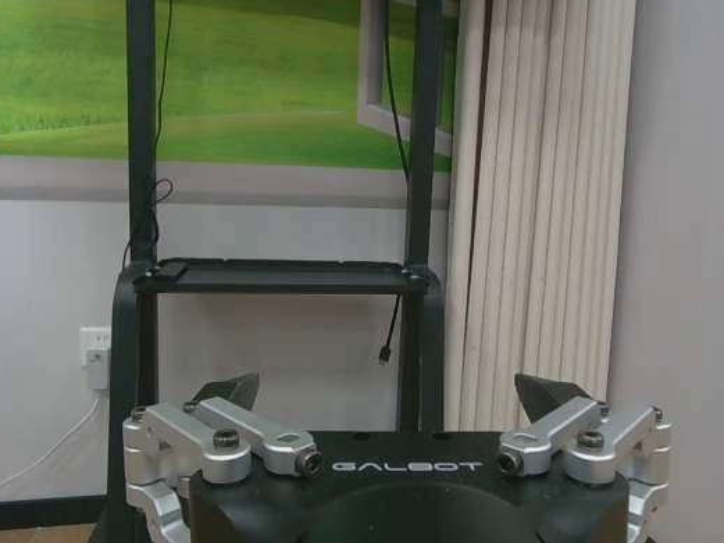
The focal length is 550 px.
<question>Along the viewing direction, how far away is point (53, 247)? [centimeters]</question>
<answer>106.4 cm, roughly.</answer>
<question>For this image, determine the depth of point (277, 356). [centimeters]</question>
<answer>119.9 cm or so.</answer>
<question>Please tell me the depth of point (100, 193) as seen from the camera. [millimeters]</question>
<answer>About 1064 mm.</answer>
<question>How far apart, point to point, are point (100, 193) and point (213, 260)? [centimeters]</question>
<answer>Somewhere around 25.4 cm.</answer>
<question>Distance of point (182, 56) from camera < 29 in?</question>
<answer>no</answer>
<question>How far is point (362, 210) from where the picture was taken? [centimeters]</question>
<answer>Maybe 117.6 cm.</answer>
